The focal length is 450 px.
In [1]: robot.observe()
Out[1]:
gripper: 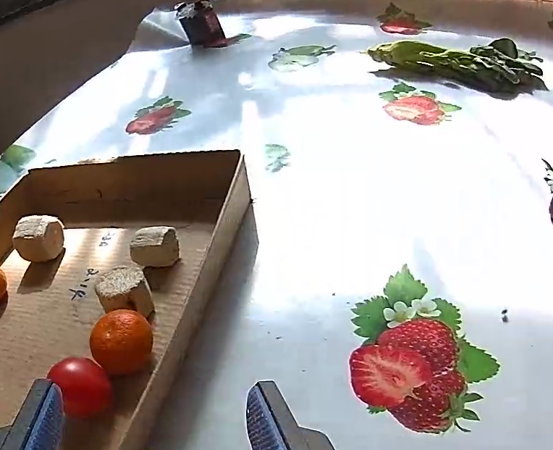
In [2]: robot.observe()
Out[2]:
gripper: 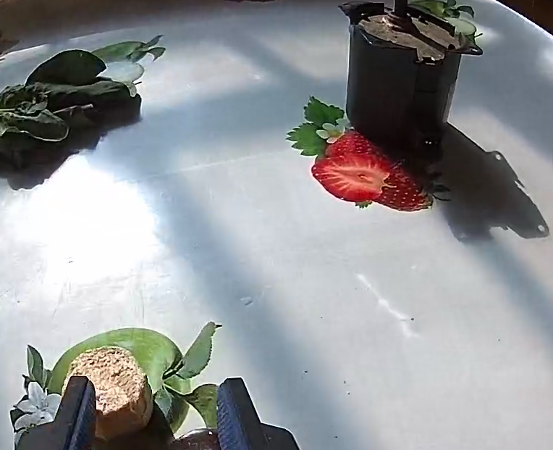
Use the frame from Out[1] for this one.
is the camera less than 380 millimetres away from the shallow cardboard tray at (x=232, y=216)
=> yes
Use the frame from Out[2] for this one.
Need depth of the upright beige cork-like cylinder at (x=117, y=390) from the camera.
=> I'd say 119 millimetres.
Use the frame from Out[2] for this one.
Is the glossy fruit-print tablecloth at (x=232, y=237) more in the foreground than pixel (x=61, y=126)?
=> yes
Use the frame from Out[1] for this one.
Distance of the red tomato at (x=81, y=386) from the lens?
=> The depth is 182 millimetres.
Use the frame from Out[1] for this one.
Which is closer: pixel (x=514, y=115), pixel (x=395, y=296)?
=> Pixel (x=395, y=296) is closer to the camera.
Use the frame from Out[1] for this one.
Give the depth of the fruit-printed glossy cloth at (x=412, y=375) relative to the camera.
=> 195 millimetres or so.
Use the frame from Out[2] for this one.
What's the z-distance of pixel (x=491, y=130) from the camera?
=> Its depth is about 241 millimetres.
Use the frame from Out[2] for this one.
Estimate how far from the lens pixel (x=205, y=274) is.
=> The camera is 172 millimetres from pixel (x=205, y=274).
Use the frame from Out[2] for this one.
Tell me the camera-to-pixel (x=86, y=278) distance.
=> 169 millimetres from the camera.
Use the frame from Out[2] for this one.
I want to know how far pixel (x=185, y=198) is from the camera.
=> Around 200 millimetres.
